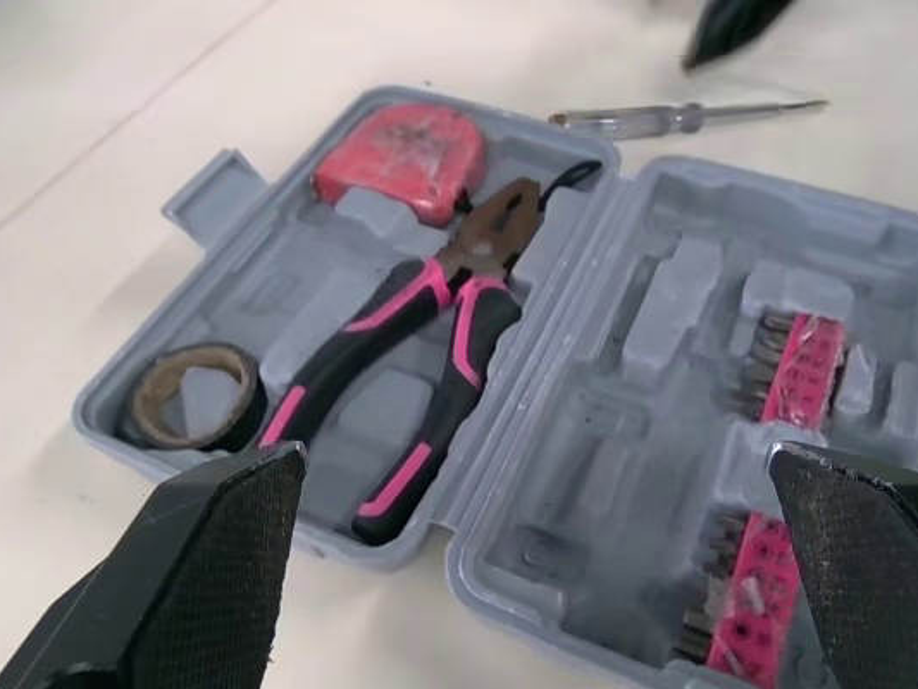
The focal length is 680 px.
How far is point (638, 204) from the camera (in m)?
0.257
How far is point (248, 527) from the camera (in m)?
0.080
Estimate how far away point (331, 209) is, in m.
0.272
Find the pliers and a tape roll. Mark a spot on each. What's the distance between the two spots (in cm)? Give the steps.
Pliers: at (465, 276), depth ≈ 24.6 cm
Tape roll: at (159, 383), depth ≈ 22.6 cm
Offset in the image plane ≈ 11.0 cm
Depth offset = 24.6 - 22.6 = 2.0 cm
Distance = sqrt(offset in the image plane^2 + depth offset^2) = sqrt(11.0^2 + 2.0^2) = 11.2 cm
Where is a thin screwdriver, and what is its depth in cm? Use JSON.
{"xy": [641, 121], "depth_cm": 31.2}
